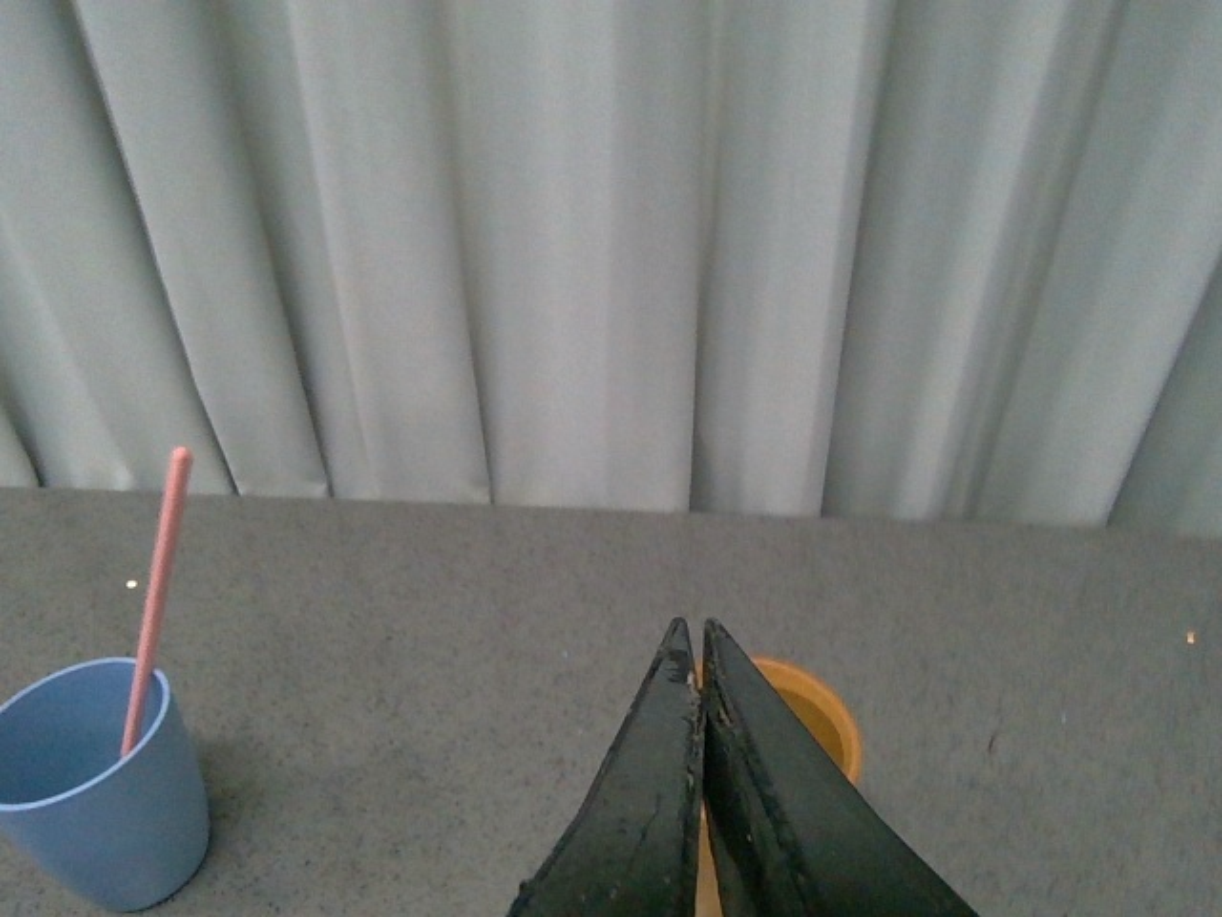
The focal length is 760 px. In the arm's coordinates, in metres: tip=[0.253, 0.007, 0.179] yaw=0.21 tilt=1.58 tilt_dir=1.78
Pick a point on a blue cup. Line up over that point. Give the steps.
Blue cup: pixel (105, 795)
Where the gripper would land: below the picture
Offset right in the picture ≈ -0.221 m
Offset up in the picture ≈ 0.122 m
Picture right, in the arm's axes = (cos(yaw), sin(yaw)) = (cos(0.21), sin(0.21)) = (0.978, 0.208)
Picture up, in the arm's axes = (-sin(yaw), cos(yaw)) = (-0.208, 0.978)
Move = offset right × picture right + offset up × picture up = -0.221 × (0.978, 0.208) + 0.122 × (-0.208, 0.978) = (-0.242, 0.073) m
Target = tip + move = (0.253, 0.007) + (-0.242, 0.073) = (0.011, 0.080) m
Length of the move = √((-0.242)² + 0.073²) = 0.253 m
Lined up before moving (within 0.02 m)? 0.253 ≥ 0.02, so no
